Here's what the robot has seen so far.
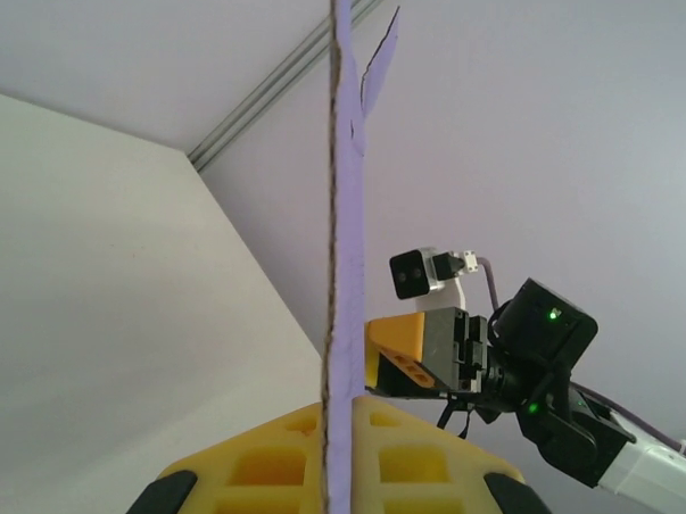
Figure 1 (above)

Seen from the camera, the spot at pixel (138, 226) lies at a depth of 0.577m.
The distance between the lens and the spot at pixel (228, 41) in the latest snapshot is 0.680m.
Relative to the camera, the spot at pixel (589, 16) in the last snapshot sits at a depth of 0.659m.
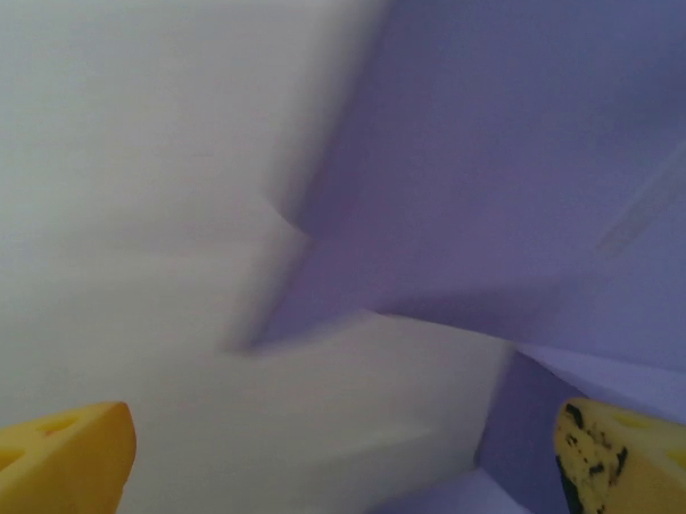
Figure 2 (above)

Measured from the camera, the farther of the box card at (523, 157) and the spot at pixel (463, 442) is the box card at (523, 157).
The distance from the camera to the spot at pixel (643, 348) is 0.180m.
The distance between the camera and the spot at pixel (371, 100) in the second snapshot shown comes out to 0.178m.
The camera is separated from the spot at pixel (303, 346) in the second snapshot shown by 0.144m.
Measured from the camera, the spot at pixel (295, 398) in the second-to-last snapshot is 0.620m away.
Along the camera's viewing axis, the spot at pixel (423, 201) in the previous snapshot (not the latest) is 0.763m out.
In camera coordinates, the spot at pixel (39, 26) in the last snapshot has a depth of 0.149m.
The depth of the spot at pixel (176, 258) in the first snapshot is 0.601m.
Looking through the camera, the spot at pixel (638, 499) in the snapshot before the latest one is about 0.353m away.
